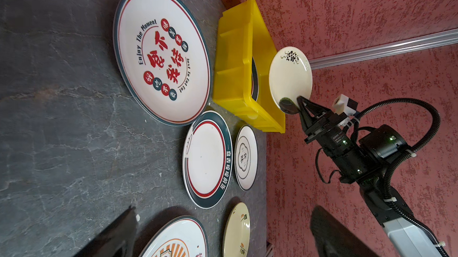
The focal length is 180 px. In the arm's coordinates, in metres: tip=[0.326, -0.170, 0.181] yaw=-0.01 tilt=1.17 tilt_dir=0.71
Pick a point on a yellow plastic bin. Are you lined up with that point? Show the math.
Yellow plastic bin: pixel (244, 39)
Where the gripper would land if it went straight down: (69, 188)
Gap right in the picture ≈ 0.240 m
Gap up in the picture ≈ 0.259 m
Picture right, in the arm's axes = (cos(yaw), sin(yaw)) = (cos(-0.01), sin(-0.01)) = (1.000, -0.010)
Picture up, in the arm's axes = (-sin(yaw), cos(yaw)) = (0.010, 1.000)
Move = gap right × picture right + gap up × picture up = 0.240 × (1.000, -0.010) + 0.259 × (0.010, 1.000) = (0.243, 0.257) m
Target = tip + move = (0.326, -0.170) + (0.243, 0.257) = (0.569, 0.087) m
Distance to move = √(0.243² + 0.257²) = 0.354 m
Lined up (within 0.02 m)? 0.354 ≥ 0.02, so no
